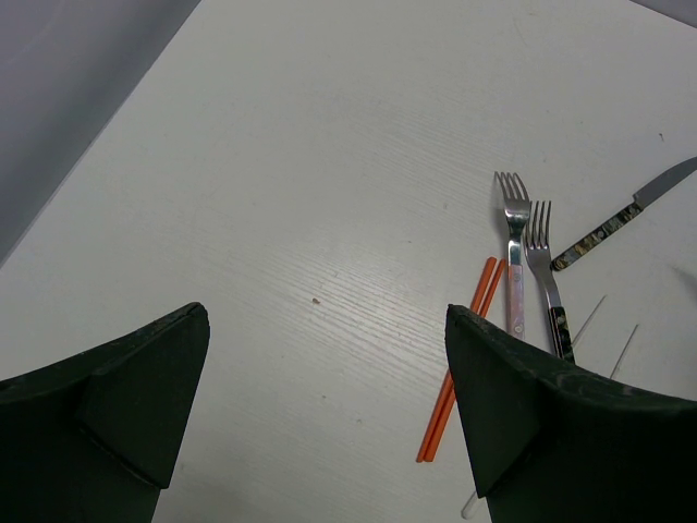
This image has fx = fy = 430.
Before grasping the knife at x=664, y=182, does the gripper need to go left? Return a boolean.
False
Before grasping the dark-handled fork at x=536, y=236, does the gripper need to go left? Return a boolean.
False
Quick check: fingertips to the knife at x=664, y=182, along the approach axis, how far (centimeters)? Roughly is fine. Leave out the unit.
26
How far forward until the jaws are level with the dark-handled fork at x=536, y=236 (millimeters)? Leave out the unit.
193
